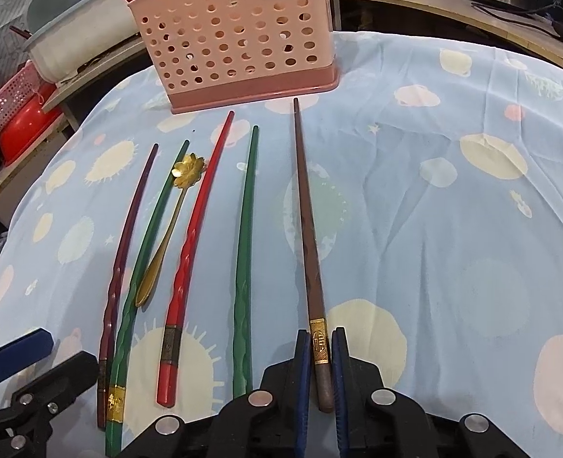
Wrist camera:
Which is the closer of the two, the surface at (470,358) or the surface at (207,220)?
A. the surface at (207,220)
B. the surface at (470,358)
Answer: B. the surface at (470,358)
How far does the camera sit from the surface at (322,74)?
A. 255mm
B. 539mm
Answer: A. 255mm
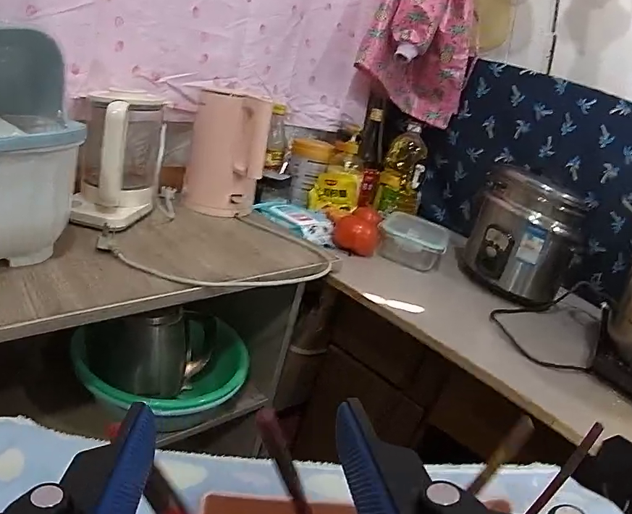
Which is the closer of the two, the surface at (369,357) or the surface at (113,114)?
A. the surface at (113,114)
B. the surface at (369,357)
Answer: A. the surface at (113,114)
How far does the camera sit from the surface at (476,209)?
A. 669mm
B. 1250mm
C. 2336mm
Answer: B. 1250mm
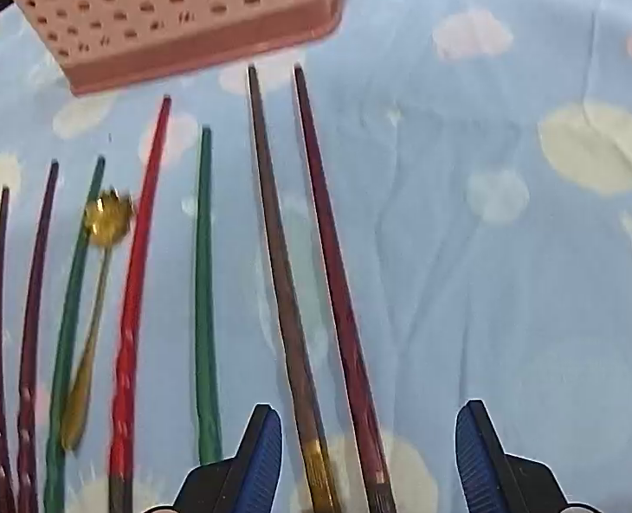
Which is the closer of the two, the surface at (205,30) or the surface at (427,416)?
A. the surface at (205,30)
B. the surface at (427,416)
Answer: B. the surface at (427,416)
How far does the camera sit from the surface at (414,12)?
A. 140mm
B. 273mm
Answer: B. 273mm
